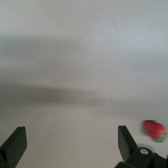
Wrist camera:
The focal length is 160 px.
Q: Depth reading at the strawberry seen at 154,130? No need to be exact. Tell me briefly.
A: About 26 cm from the camera.
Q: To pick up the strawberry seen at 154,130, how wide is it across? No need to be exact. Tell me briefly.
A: Somewhere near 3 cm.
